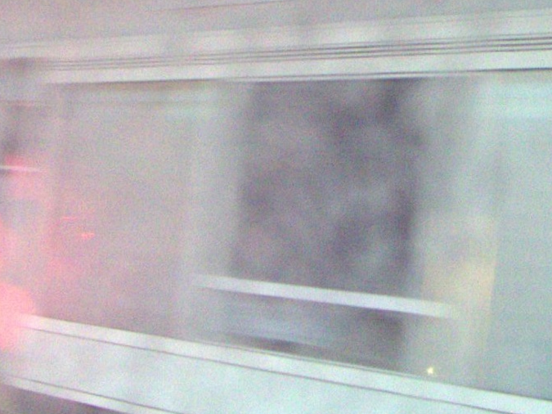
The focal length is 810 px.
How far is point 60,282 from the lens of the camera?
5986mm

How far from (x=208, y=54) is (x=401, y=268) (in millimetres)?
1937

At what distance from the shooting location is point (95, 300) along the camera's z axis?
18.8ft

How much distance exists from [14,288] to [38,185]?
80 centimetres

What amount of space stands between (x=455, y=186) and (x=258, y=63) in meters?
1.54

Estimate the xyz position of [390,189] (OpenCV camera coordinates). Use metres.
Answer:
(0.67, -0.10, 4.62)

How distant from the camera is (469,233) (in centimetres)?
423

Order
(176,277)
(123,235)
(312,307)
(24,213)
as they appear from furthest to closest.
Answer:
(24,213)
(123,235)
(176,277)
(312,307)

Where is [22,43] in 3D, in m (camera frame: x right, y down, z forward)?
(-1.97, -1.22, 6.70)

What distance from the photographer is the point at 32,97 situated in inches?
254

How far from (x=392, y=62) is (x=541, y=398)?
1988 mm

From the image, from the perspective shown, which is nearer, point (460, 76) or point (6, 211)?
point (460, 76)

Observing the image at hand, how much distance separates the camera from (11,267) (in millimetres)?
6390

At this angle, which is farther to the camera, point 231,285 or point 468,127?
point 231,285

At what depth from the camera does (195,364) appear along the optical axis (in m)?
5.11

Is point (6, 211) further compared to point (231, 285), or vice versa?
point (6, 211)

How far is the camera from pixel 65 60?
6.14 m

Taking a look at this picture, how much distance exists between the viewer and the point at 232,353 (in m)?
5.00

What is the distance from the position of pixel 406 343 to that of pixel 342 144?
1.19 metres

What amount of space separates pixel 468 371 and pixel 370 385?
0.58 metres

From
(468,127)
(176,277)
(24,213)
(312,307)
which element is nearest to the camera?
(468,127)

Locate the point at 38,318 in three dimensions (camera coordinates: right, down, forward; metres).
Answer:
(-1.70, 0.78, 5.96)

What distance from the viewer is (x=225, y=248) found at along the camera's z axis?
5148 millimetres
